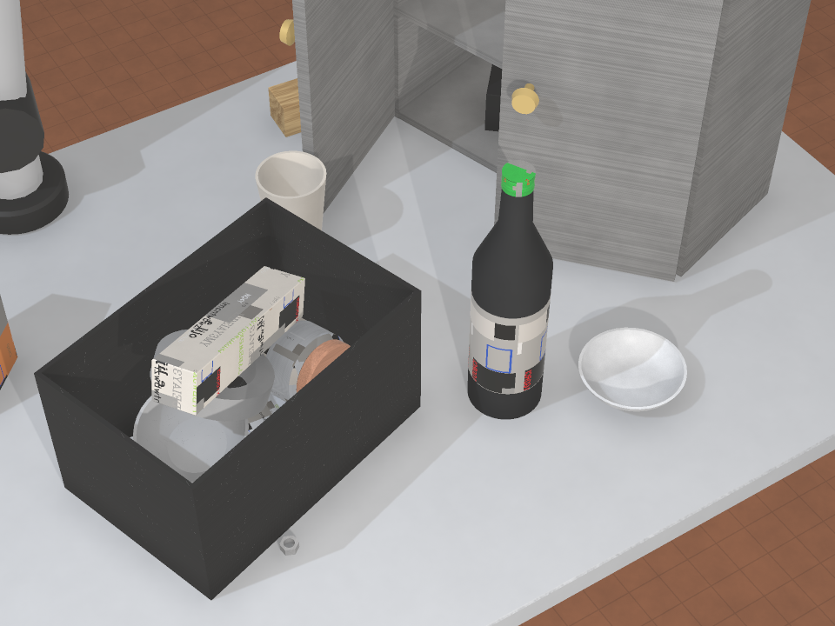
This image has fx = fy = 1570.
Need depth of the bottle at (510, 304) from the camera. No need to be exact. Somewhere near 1.5 m.
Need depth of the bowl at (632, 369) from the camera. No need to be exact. Somewhere near 1.6 m.
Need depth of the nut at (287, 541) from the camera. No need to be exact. Somewhere near 1.5 m.
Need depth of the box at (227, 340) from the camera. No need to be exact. Somewhere near 1.4 m.
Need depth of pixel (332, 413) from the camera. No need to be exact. Somewhere near 1.4 m.
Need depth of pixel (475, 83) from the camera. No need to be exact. Somewhere near 1.9 m.
